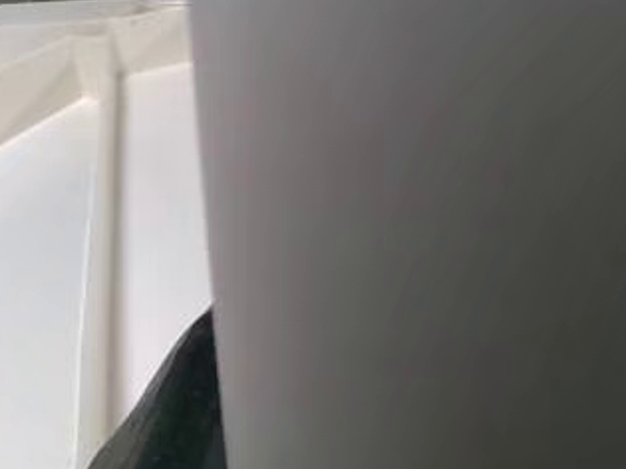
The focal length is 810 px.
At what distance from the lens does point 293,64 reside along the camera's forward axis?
53 mm

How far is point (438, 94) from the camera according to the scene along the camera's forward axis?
0.162 feet

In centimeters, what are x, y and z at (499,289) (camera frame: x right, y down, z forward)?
(1.2, 0.4, 5.3)

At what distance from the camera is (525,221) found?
0.05 metres

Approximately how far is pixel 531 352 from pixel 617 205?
1.2 cm

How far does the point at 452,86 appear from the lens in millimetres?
49

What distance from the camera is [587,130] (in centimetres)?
4.8

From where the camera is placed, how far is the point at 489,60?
48mm

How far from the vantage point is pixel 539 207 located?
0.05 m

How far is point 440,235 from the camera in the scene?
53 mm

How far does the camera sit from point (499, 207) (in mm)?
51

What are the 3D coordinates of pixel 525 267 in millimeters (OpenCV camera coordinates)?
(14, 2, 52)

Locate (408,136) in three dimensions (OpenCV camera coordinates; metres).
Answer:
(0.006, -0.006, 0.051)
